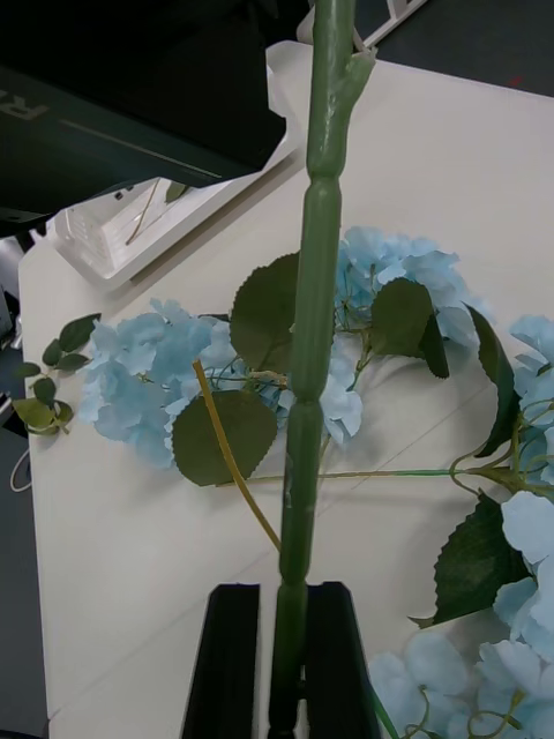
Operator: depth of the spot at pixel (166, 611)
In millimeters, please. Tell me briefly.
Robot: Maybe 371 mm.
Operator: Depth reading at the blue flowers near (150, 370)? In millimeters, please. Answer in a sentence.
Robot: Its depth is about 410 mm.
Operator: Measure the spot at pixel (240, 367) to the spot at pixel (523, 610), straight line. In millimeters, please. Tell me briefly.
Robot: Roughly 262 mm.
